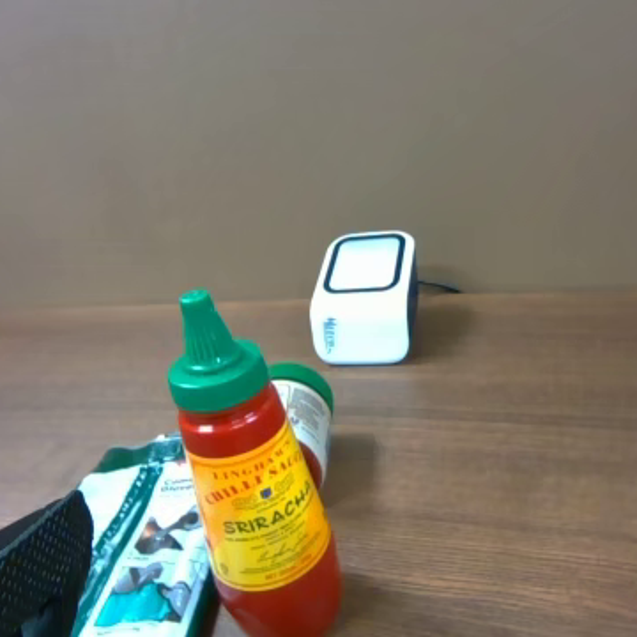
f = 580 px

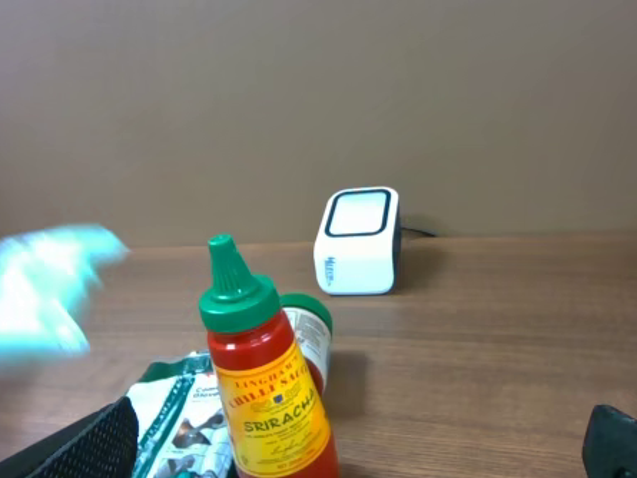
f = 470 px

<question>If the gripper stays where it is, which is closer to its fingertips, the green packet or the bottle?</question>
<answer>the bottle</answer>
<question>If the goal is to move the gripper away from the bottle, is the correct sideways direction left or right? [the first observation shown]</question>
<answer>right</answer>
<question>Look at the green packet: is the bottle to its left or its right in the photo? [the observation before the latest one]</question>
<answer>right</answer>
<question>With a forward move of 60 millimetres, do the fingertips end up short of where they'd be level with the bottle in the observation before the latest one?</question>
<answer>yep</answer>
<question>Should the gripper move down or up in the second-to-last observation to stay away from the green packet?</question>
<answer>up</answer>
